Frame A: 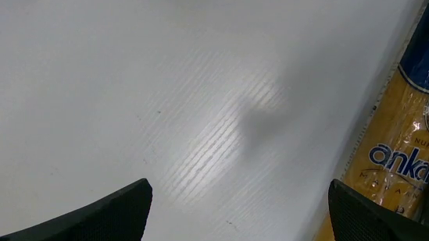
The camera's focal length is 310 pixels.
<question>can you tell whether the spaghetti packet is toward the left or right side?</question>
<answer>Right</answer>
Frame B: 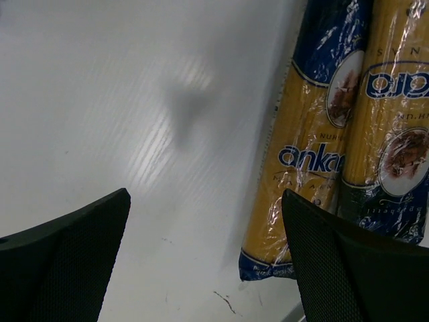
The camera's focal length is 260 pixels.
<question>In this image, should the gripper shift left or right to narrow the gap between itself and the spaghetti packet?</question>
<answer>Right</answer>
